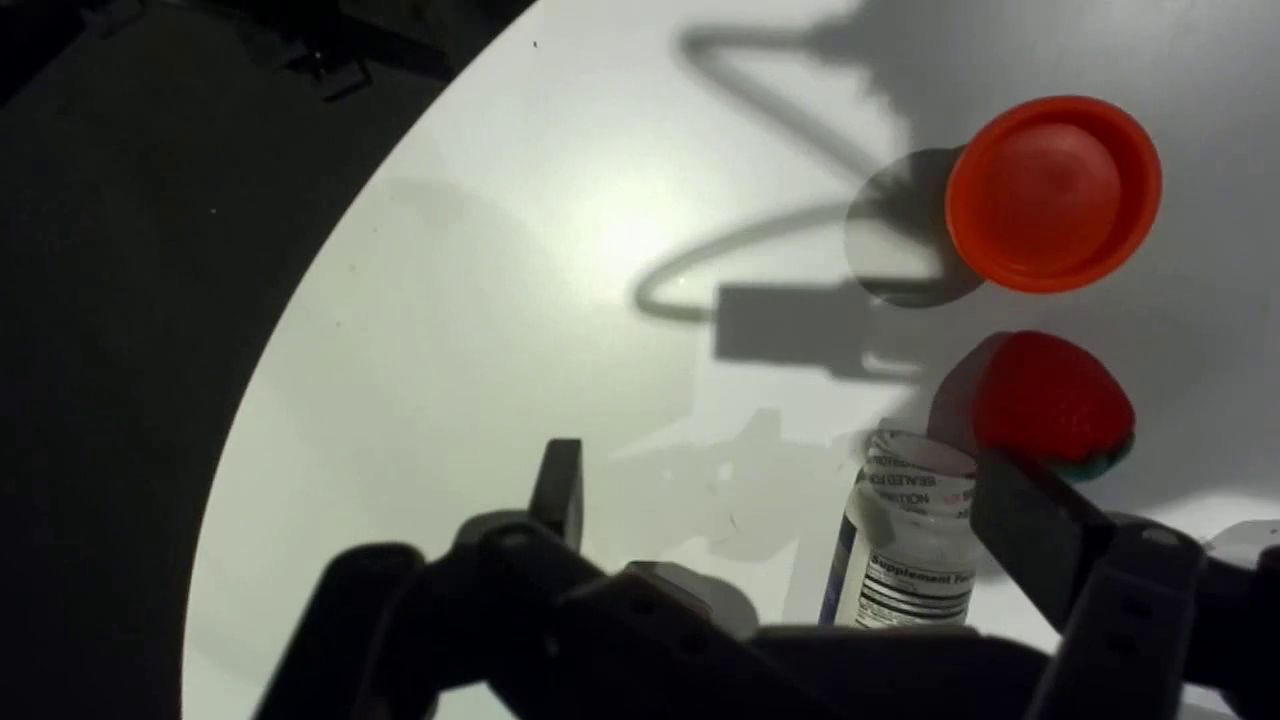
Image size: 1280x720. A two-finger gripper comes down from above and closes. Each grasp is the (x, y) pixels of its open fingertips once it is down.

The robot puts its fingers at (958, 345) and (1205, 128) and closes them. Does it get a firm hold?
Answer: Yes

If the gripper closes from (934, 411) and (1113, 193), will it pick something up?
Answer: No

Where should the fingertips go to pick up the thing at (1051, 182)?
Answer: [[989, 313], [1051, 64]]

